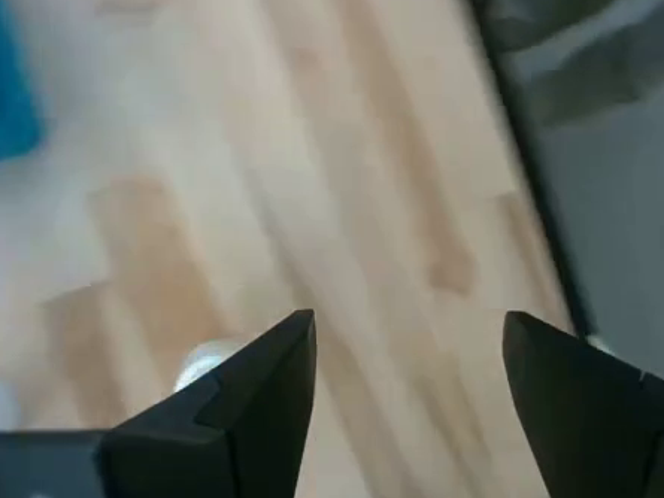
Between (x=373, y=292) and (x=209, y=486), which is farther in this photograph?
(x=373, y=292)

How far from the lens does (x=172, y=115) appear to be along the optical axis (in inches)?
11.48

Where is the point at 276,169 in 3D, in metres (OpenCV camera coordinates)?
(-0.034, -0.050, 0.306)

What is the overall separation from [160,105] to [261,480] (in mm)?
265

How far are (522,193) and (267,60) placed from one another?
20.4 cm

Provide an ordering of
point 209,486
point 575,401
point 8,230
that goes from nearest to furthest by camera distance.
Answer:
point 209,486
point 575,401
point 8,230

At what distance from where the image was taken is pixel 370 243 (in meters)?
0.321

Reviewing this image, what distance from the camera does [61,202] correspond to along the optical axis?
276mm

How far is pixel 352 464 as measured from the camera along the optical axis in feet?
1.034

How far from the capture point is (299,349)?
0.087 metres

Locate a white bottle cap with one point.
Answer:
[205,366]

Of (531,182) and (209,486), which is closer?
(209,486)

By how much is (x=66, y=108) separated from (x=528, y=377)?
283 millimetres

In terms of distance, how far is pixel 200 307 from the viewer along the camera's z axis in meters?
0.293

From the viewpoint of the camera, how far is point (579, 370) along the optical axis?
73 millimetres

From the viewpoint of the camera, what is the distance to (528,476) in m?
0.349

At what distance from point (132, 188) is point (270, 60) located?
11.5cm

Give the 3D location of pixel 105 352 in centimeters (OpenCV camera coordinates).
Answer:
(-12.7, 5.8, 28.0)
